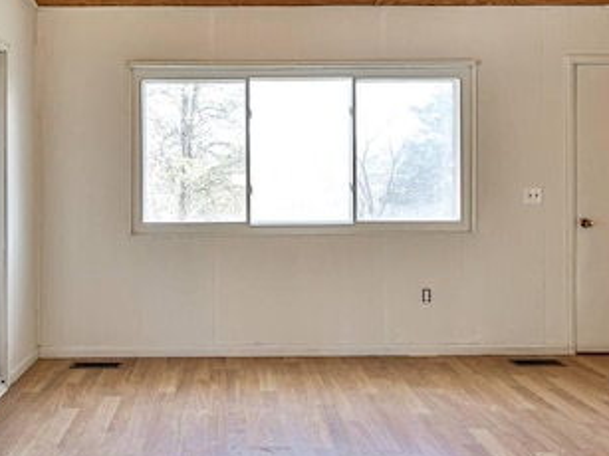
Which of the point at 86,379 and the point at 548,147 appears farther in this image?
the point at 548,147

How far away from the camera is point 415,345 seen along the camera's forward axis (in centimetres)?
525

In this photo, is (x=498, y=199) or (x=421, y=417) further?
(x=498, y=199)

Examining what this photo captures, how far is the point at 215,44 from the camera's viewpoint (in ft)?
16.4

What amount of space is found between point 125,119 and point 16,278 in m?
1.32

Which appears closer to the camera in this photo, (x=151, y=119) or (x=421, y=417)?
(x=421, y=417)

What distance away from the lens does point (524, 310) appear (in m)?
5.34

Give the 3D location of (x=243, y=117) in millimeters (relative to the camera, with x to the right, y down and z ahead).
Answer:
(-435, -769, 5045)

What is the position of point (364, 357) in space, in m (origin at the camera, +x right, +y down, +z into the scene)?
(0.40, 0.89, 5.16)

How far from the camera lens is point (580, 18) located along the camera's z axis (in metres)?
5.27

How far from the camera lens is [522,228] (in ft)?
17.4

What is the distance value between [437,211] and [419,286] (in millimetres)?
541

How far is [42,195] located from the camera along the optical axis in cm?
492

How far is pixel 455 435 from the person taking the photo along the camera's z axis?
3657 mm

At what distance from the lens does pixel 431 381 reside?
461 centimetres

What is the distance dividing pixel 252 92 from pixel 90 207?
1.39 meters

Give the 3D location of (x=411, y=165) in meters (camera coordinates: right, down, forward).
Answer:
(0.74, -0.44, 5.21)

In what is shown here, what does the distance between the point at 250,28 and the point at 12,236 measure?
2.14 metres

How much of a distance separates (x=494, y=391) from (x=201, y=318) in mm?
1961

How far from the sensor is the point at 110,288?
16.5 feet

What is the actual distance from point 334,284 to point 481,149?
1.39 m
